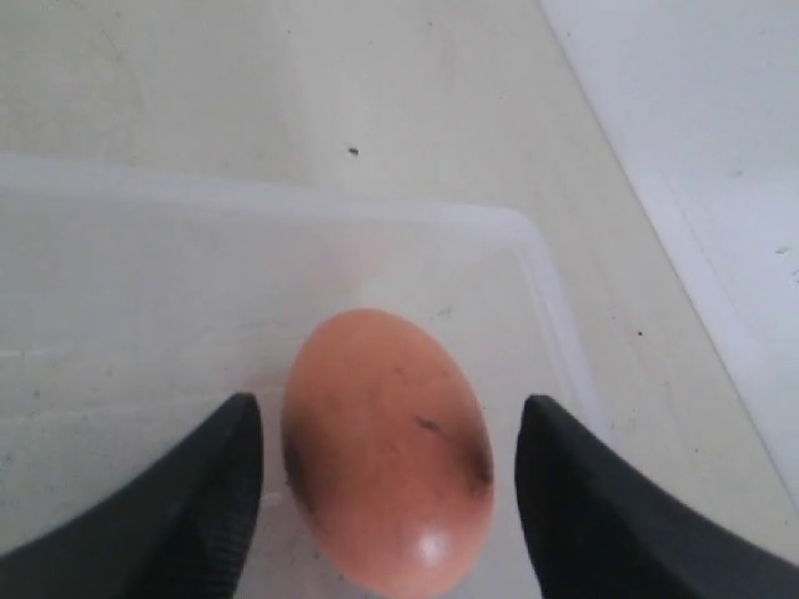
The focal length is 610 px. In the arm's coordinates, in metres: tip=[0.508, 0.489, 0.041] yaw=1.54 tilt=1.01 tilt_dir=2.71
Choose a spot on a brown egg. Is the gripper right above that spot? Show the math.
Brown egg: pixel (387, 449)
Spot straight below the gripper: (395, 438)
Error right in the image ≈ -0.008 m
Error up in the image ≈ -0.005 m
Image right, in the arm's axes = (cos(yaw), sin(yaw)) = (cos(1.54), sin(1.54)) = (0.031, 1.000)
Image up, in the arm's axes = (-sin(yaw), cos(yaw)) = (-1.000, 0.031)
Move = error right × image right + error up × image up = -0.008 × (0.031, 1.000) + (-0.005) × (-1.000, 0.031) = (0.005, -0.008) m
Target = tip + move = (0.508, 0.489) + (0.005, -0.008) = (0.513, 0.481) m
Length of the move = √(0.005² + (-0.008)²) = 0.009 m
Lined up (within 0.02 m)? 0.009 < 0.02, so yes
